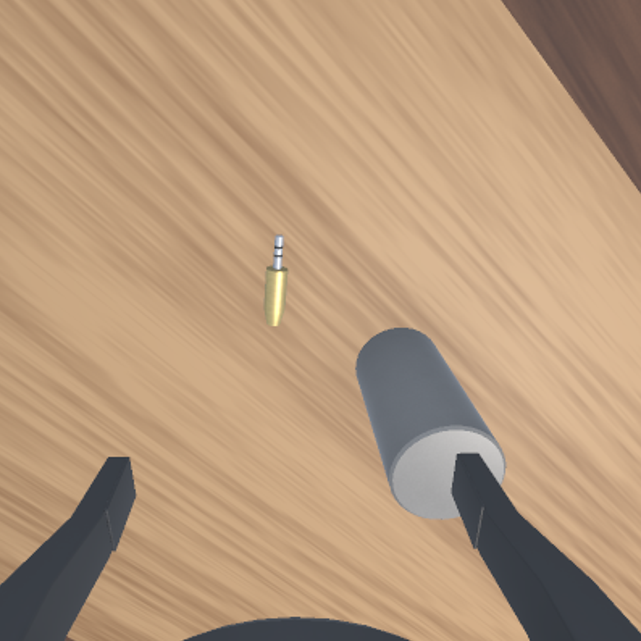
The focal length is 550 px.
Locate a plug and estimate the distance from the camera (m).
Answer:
(275, 286), 0.227 m

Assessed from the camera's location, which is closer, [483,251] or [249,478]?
[483,251]

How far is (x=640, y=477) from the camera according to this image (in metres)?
0.29

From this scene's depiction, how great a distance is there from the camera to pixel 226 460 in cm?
26.9

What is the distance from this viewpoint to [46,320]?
9.19 inches

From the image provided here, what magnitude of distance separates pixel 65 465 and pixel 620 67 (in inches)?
11.55

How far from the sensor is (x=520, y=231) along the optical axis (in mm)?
237

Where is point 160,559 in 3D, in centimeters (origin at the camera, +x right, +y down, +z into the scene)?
(-8.9, 13.2, 29.0)

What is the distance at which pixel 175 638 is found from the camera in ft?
1.03

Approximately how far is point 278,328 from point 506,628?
242 mm

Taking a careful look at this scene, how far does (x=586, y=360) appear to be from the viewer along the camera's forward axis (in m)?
0.26

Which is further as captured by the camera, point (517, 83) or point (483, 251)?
point (483, 251)

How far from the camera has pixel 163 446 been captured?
0.862 feet

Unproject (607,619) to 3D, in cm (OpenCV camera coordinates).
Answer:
(5.0, 5.3, 9.7)

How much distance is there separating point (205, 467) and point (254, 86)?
0.575ft

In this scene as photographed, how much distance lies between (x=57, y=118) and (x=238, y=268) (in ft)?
0.29

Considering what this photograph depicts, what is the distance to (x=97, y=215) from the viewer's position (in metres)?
0.22

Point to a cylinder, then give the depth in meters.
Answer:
[420, 420], 0.181 meters
